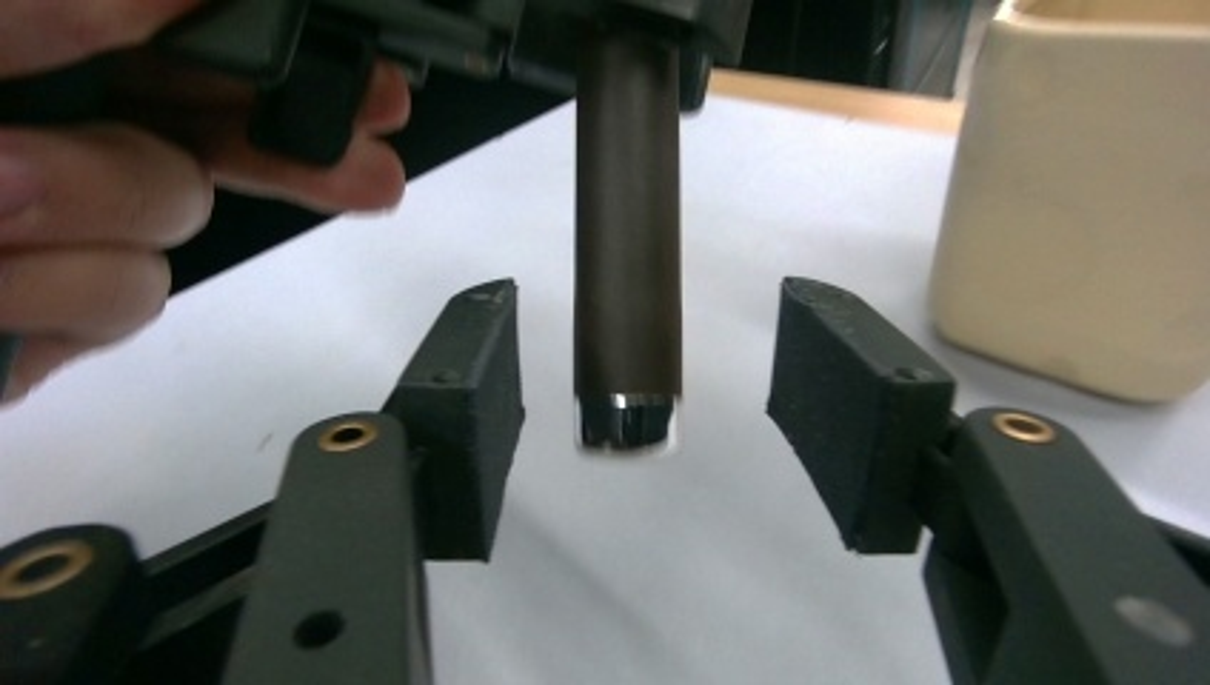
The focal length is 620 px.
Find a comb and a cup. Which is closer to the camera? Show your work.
Comb: pixel (629, 269), depth ≈ 10.6 cm
Cup: pixel (1085, 201), depth ≈ 16.3 cm
Compare the depths: 10.6 < 16.3
Closer: comb
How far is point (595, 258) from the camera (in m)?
0.11
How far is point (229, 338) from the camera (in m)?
0.29
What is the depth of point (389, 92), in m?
0.15
